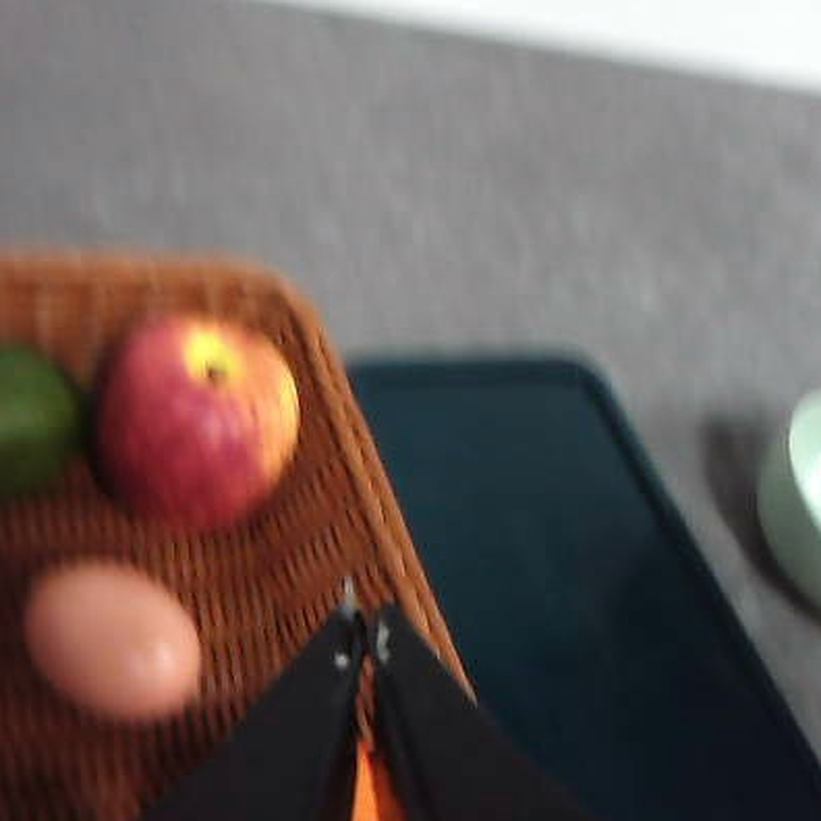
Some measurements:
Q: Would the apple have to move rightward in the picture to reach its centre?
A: yes
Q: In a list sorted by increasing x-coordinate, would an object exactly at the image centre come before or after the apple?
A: after
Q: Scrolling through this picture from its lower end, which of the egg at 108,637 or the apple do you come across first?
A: the egg
